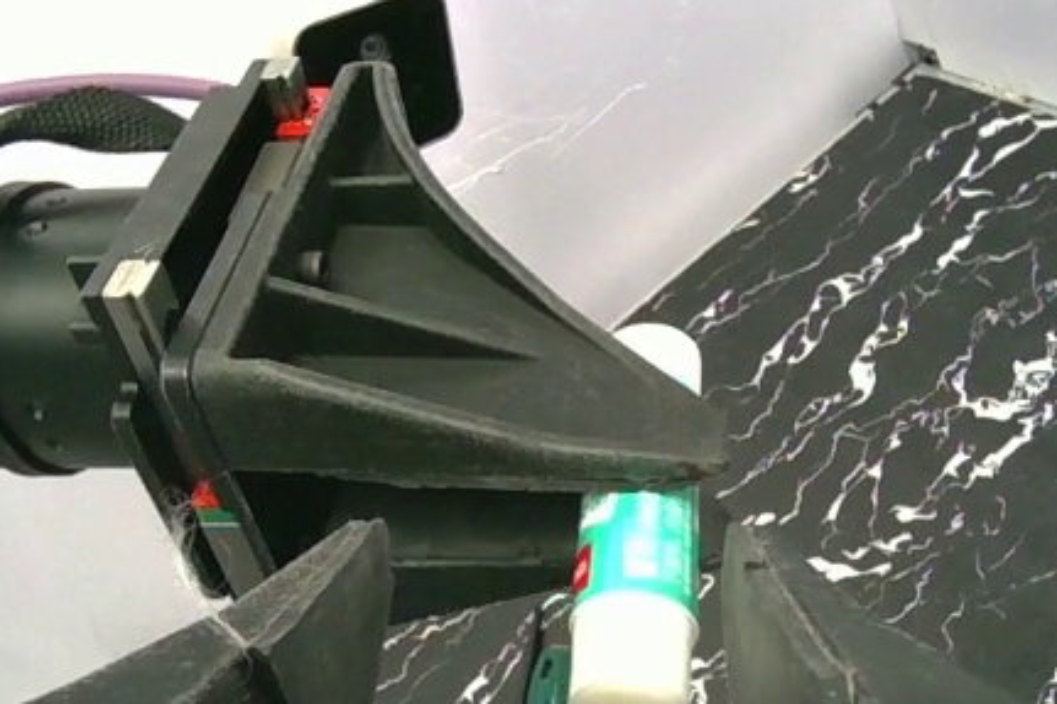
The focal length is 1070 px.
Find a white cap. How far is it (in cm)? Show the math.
Position in the image: (629, 631)
Opposite edges: (570, 667), (690, 667)
Size in pixels = 690 − 570 = 120 px
Physical size ≈ 1.7 cm
Distance from the camera = focal length × physical size / size in pixels = 1070 × 1.7 / 120 = 15.2 cm
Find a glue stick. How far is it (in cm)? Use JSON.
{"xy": [636, 558], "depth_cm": 15.8}
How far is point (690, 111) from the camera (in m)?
0.75
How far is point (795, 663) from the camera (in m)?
0.10
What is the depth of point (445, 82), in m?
0.27
